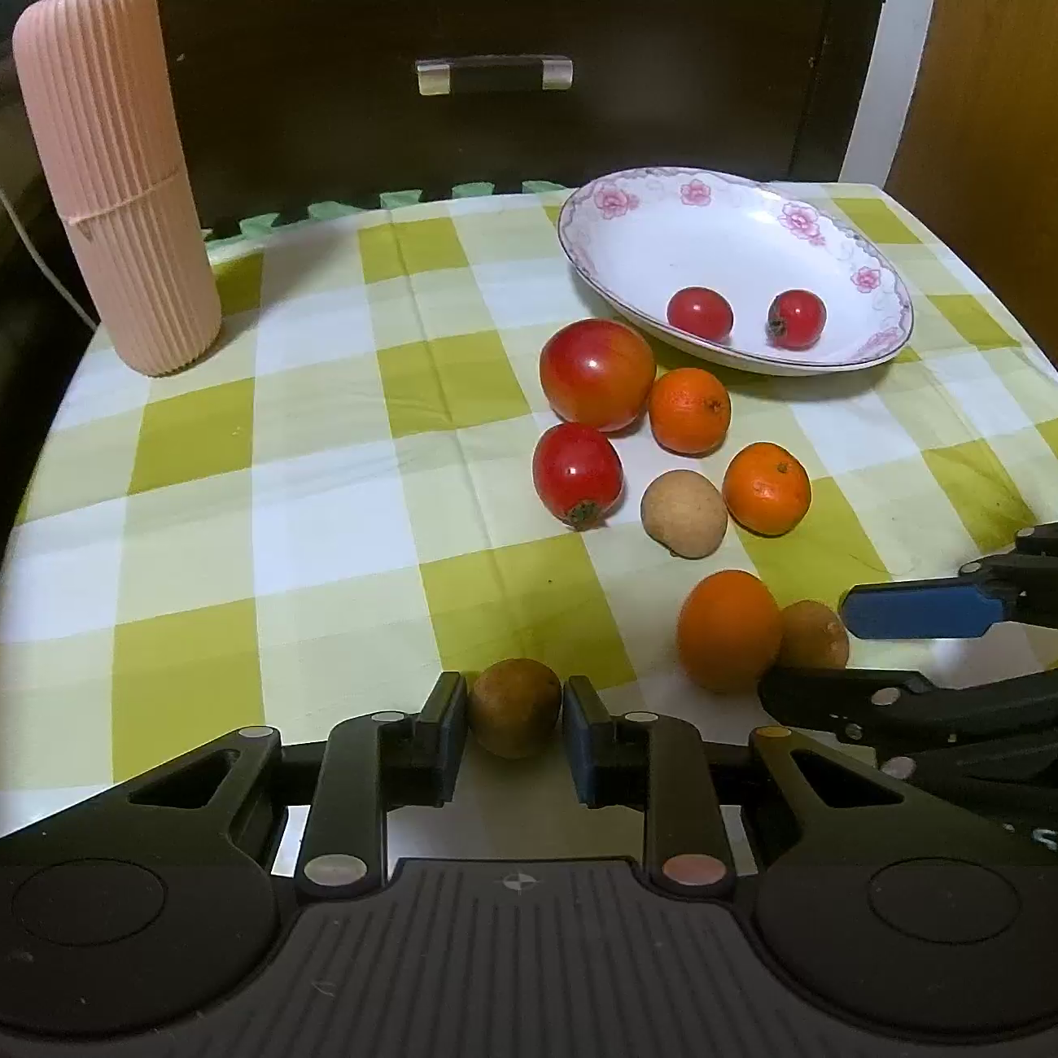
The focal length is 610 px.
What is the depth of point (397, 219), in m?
0.317
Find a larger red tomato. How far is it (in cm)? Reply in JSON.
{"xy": [594, 369], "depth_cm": 20.7}
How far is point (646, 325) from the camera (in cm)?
22.8
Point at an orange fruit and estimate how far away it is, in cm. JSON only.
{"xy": [689, 405], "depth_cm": 21.1}
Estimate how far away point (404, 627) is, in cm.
18.6
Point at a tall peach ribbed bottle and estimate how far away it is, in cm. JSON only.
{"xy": [151, 240], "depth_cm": 19.0}
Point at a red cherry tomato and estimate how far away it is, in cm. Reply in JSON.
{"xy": [576, 465], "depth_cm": 19.4}
